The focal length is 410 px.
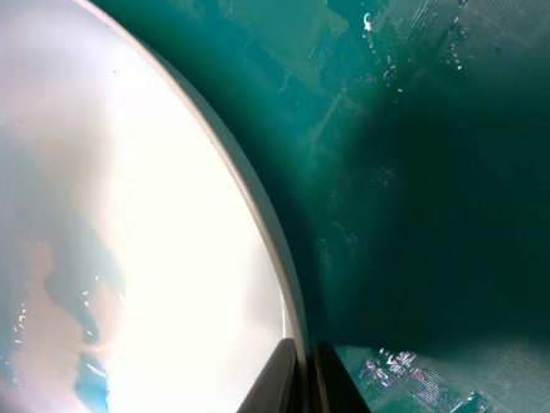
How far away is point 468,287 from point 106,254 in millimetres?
102

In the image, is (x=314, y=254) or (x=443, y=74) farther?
(x=314, y=254)

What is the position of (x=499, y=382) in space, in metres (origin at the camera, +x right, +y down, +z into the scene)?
(0.051, 0.040, 0.088)

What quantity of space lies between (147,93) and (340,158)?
0.169 ft

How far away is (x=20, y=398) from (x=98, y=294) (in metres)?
0.079

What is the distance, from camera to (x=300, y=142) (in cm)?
9.5

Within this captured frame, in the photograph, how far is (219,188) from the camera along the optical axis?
103mm

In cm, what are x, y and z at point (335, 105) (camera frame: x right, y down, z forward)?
(1.3, -2.2, 8.9)

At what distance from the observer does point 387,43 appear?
81 millimetres

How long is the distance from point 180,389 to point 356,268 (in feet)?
0.240

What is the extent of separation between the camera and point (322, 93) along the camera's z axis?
0.295 ft

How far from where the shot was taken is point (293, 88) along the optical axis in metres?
0.093

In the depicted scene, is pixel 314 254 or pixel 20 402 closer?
pixel 314 254

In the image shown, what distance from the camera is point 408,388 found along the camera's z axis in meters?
0.098

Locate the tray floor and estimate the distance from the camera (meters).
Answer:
[509,176], 0.077 meters

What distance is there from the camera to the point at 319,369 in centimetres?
7.5

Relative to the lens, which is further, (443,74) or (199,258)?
(199,258)

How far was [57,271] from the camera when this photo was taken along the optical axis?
14.1 centimetres
